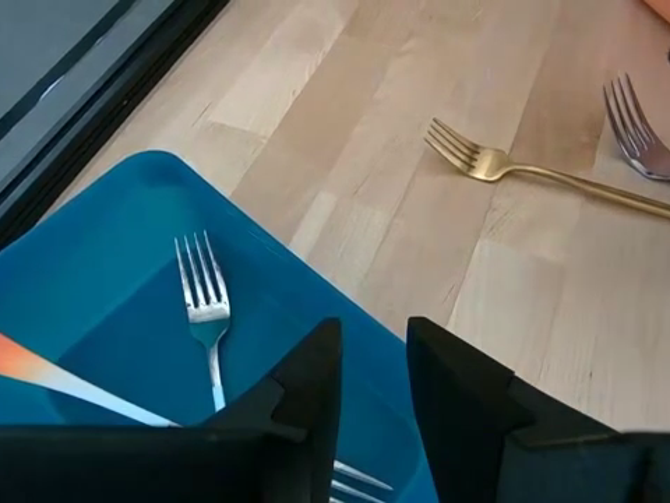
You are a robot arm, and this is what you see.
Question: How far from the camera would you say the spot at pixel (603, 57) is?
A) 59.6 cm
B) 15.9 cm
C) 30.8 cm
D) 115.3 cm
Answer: C

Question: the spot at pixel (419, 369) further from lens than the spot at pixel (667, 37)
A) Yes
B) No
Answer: B

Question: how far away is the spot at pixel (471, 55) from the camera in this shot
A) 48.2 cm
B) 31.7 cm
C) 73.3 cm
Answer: B

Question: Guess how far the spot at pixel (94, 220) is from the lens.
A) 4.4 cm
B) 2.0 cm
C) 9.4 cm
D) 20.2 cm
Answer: D

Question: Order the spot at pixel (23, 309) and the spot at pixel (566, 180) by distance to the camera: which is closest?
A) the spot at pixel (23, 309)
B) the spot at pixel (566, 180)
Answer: A

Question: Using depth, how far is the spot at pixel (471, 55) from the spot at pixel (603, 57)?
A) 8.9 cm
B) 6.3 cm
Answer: A

